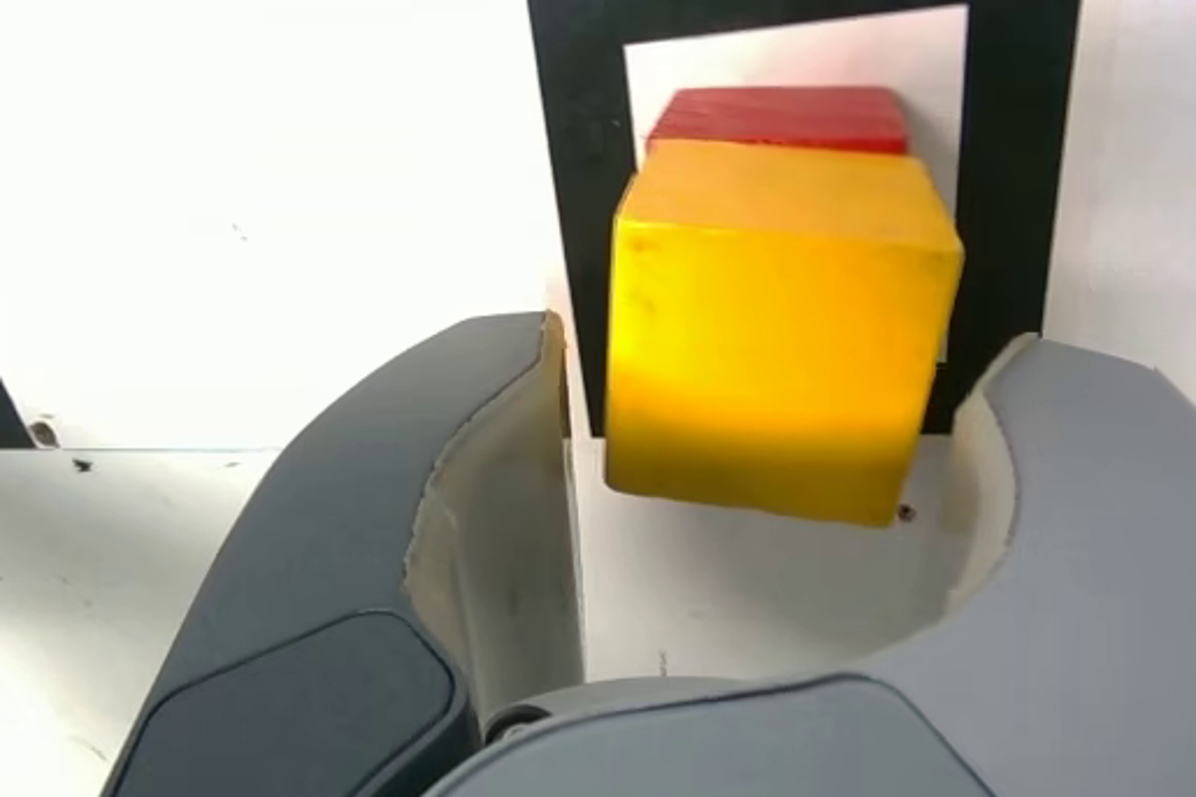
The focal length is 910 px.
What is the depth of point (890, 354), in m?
0.10
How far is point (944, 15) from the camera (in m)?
0.16
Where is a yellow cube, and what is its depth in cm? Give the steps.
Position in the image: (783, 277)
Opposite edges: (611, 308), (938, 347)
Size in pixels = sqrt((938 - 611)**2 + (347 - 308)**2) = 329 px
Actual size ~ 3.8 cm
Depth = focal length * actual size / size in pixels = 910 * 3.8 / 329 = 10.5 cm
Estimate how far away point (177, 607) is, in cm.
28.8
